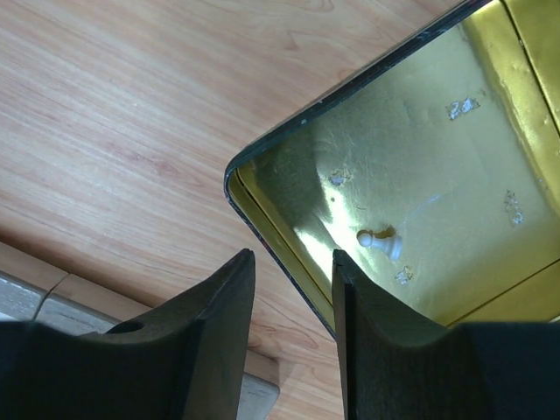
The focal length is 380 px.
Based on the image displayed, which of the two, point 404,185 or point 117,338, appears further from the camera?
point 404,185

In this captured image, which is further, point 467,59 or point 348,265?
point 467,59

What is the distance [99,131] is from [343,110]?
13.3cm

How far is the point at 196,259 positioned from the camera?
0.762 feet

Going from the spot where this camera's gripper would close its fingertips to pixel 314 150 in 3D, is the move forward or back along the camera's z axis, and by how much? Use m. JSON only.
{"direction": "forward", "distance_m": 0.062}

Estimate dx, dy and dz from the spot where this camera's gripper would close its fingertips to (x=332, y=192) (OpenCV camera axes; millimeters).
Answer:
(26, -29, 69)

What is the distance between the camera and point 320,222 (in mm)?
224

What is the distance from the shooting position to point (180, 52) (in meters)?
0.20

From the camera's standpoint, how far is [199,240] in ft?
0.75

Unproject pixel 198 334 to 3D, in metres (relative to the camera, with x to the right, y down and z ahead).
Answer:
(-0.015, 0.023, 0.071)

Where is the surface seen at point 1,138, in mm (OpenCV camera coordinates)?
(-148, -38, 211)

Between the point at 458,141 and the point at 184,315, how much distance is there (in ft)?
0.61

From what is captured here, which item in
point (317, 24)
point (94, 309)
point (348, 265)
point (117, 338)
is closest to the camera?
point (117, 338)

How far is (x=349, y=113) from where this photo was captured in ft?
0.67

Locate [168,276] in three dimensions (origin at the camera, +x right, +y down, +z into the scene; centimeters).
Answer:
(-6.7, 4.1, 23.5)

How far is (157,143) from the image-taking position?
212 millimetres

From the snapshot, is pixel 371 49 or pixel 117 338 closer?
pixel 117 338

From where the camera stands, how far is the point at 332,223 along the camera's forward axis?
0.735ft

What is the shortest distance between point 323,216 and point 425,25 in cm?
11.6

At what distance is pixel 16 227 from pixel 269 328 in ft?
0.53

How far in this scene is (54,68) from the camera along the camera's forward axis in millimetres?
201

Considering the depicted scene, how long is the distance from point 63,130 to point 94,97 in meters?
0.03

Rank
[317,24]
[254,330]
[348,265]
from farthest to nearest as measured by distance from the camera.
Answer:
[254,330]
[317,24]
[348,265]

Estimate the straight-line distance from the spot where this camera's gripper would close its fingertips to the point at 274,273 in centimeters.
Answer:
8.9

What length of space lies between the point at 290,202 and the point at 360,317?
14.4 cm

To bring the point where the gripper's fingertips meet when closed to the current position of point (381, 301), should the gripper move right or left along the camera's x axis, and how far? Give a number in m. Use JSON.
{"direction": "right", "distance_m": 0.019}

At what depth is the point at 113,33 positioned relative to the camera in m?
0.20
